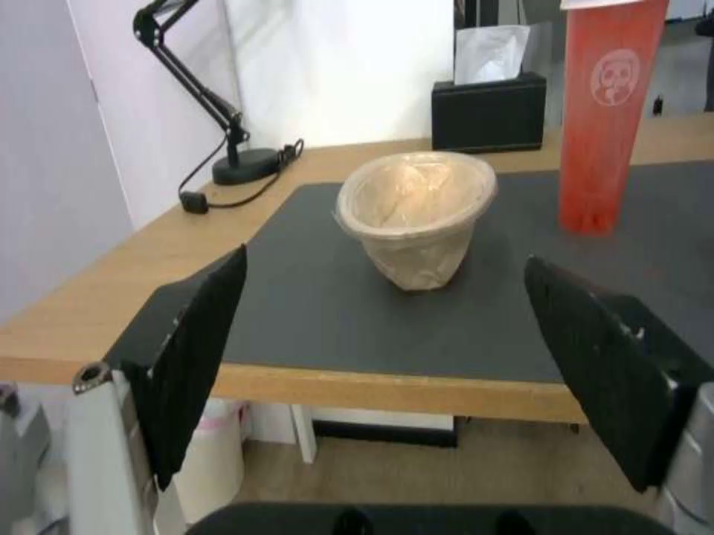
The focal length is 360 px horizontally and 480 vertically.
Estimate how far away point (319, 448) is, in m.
1.244
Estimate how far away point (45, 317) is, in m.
0.409
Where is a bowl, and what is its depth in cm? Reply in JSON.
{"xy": [416, 211], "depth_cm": 41.1}
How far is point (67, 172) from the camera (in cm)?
85.1
